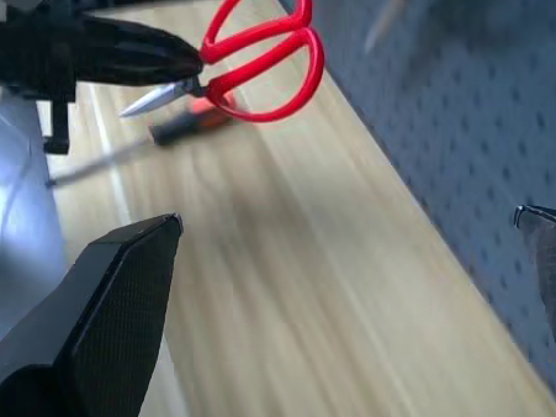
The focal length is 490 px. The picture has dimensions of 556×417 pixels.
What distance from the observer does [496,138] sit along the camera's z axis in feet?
1.009

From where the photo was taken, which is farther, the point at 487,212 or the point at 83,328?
the point at 487,212

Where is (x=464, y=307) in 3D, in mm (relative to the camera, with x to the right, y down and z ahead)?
(144, 76, 368)

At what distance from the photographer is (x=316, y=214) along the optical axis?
0.410 m

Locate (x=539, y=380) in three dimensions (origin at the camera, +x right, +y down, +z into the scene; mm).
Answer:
(187, 123, 340)

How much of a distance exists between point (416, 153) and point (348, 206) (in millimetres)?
73

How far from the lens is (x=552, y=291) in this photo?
3.55 inches

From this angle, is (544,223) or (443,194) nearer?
(544,223)

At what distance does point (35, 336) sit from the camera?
0.217ft

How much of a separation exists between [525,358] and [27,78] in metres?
0.368

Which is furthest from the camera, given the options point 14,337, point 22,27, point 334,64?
point 334,64

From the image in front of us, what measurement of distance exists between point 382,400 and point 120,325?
0.292 m

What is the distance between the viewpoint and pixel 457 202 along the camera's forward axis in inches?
14.51

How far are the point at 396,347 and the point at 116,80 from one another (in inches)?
10.16

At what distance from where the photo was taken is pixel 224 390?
32.9cm

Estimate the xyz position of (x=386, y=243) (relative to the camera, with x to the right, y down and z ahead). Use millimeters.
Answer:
(90, 29, 396)

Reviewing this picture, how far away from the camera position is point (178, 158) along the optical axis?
439 mm

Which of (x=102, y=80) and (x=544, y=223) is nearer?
(x=544, y=223)

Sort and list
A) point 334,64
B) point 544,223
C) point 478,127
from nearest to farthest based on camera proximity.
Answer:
point 544,223, point 478,127, point 334,64

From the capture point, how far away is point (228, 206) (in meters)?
0.411

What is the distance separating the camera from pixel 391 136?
17.11 inches

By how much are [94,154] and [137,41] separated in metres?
0.191

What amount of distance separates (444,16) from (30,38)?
9.89 inches
